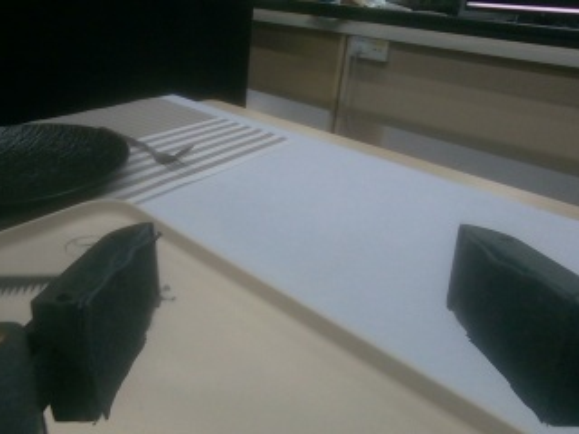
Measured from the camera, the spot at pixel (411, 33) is 130.7 cm away.
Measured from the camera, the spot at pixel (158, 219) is 32.3 cm away.
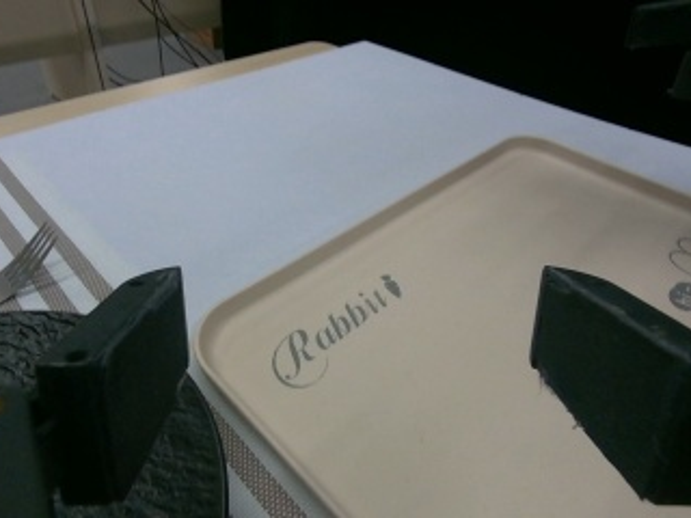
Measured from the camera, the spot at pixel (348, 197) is 37.6 cm away.
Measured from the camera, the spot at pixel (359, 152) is 43.6 cm away.
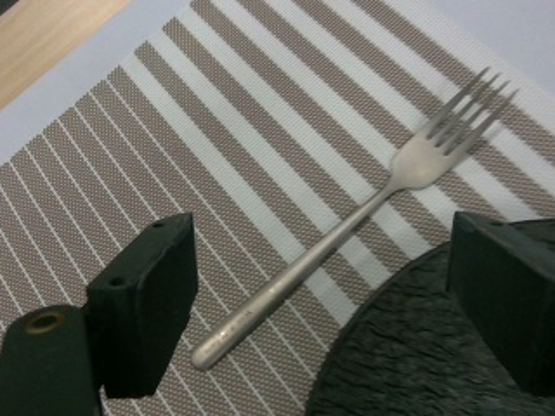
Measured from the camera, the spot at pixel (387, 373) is 15.3 cm away.
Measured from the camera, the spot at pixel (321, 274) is 18.5 cm away.
